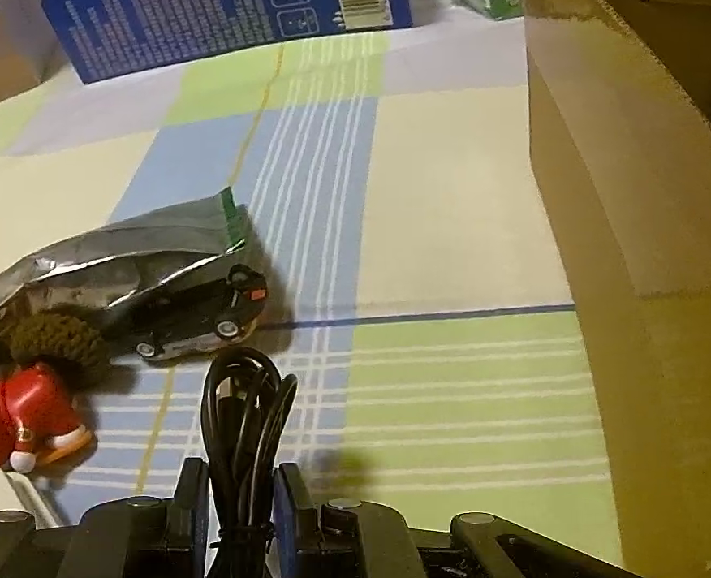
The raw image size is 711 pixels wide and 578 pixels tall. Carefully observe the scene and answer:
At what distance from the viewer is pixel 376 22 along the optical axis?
1.389 ft

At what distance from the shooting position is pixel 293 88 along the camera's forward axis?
39.0 centimetres

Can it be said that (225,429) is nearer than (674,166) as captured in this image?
No

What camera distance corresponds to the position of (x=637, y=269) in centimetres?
15.0

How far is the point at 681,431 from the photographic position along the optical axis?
0.122m

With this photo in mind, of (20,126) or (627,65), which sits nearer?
(627,65)

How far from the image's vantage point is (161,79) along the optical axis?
436 millimetres

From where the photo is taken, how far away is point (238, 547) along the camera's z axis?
0.119 m

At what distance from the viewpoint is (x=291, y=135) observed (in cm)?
35.1

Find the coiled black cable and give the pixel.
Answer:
[242,460]

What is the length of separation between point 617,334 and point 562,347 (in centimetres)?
5.3

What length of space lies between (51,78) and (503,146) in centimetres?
41.5

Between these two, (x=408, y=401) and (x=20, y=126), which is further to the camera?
(x=20, y=126)

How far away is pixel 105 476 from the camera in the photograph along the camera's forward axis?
0.216m

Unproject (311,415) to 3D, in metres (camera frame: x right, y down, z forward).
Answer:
(-0.016, 0.047, 0.225)

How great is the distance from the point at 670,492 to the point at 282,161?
0.267 metres

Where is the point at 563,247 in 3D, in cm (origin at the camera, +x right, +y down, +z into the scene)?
(8.9, -1.8, 24.7)

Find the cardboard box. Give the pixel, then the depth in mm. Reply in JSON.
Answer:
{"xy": [648, 223], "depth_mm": 138}

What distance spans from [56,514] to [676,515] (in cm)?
19.9
